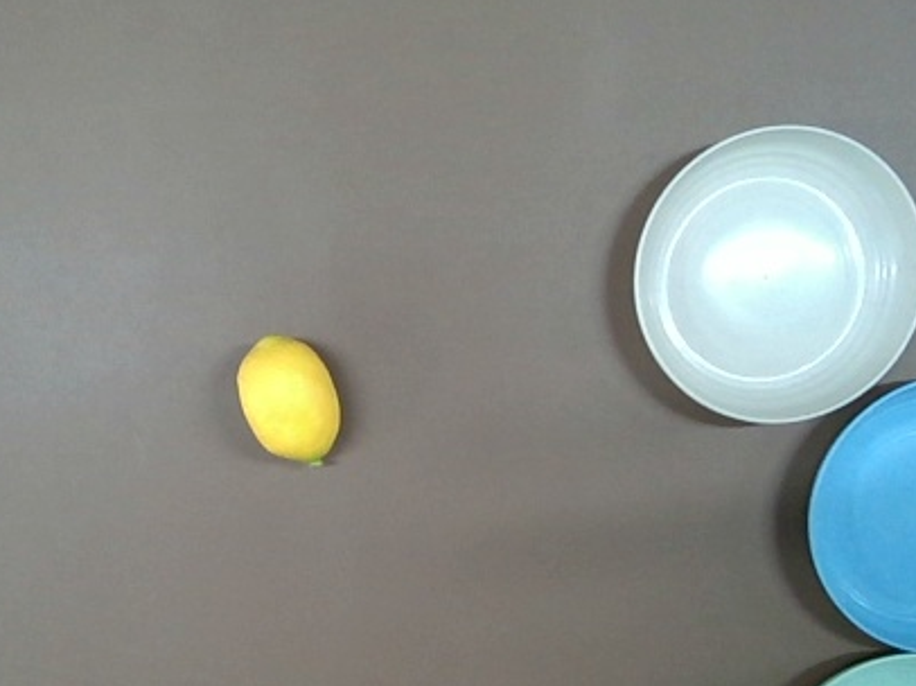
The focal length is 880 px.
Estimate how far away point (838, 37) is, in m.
0.591
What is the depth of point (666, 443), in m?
0.624
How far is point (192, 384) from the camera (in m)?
0.624
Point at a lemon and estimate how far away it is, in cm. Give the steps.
Location: (287, 387)
Edges: (288, 337), (288, 459)
Size in pixels = 459 - 337 = 122 px
Physical size ~ 8.0 cm
Depth = focal length * physical size / size in pixels = 880 * 8.0 / 122 = 57.7 cm
